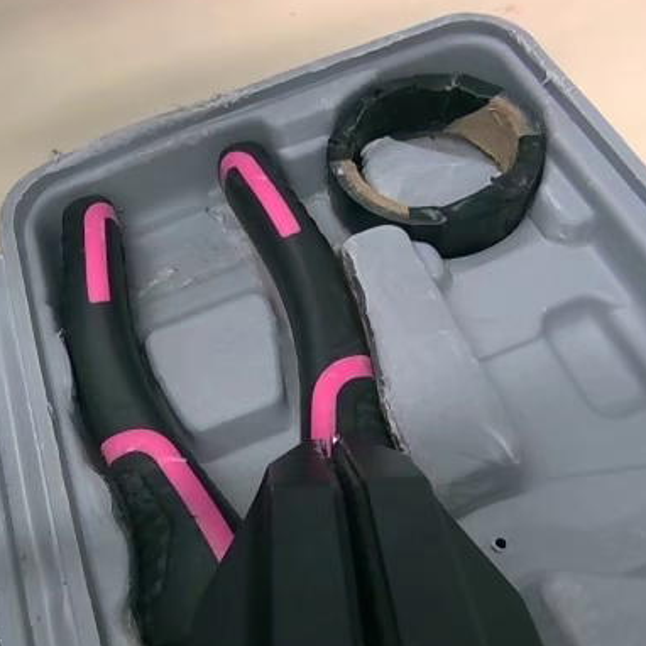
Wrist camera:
Question: If every pixel's y were replaced by height minus y, which side would the pliers near (181, 523) land on, right or left?
Answer: Left

Question: Suppose the camera faces due south. Is the pliers near (181, 523) on the east or west side of the black tape roll near (462, 107)?
Answer: East

Question: Which side should I shove the black tape roll near (462, 107) from, right or left, so it slides out of the frame across the closer side edge?
Answer: Left

